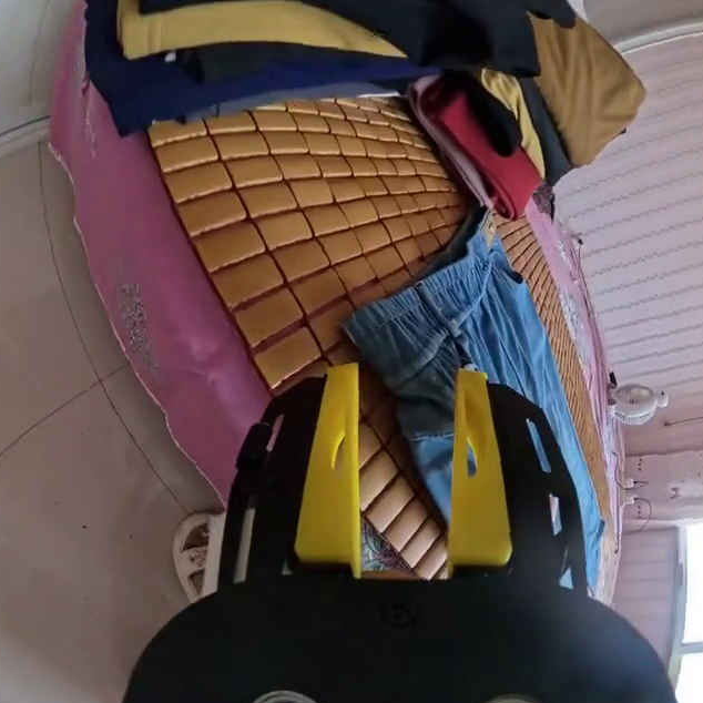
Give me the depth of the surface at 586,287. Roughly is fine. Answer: 169 centimeters
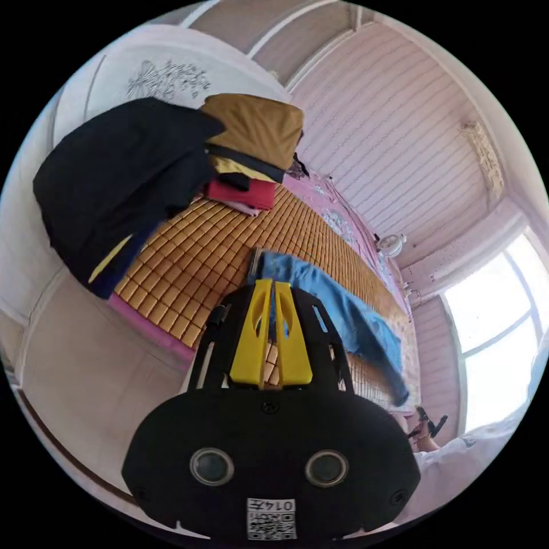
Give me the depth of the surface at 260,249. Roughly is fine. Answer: 49 centimeters
